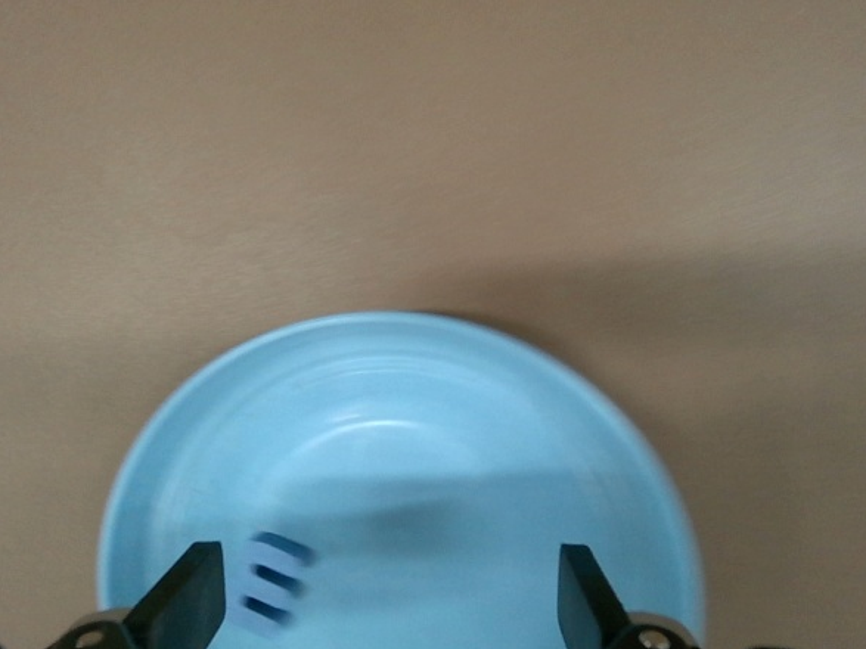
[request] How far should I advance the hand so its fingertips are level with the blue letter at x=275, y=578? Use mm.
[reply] 41
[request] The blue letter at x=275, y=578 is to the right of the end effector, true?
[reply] No
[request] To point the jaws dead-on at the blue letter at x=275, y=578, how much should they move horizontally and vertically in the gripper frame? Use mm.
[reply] left: 45 and down: 21
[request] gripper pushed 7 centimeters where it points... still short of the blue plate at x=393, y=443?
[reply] No
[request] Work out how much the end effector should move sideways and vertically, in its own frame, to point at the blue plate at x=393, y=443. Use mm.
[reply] left: 2 and up: 29
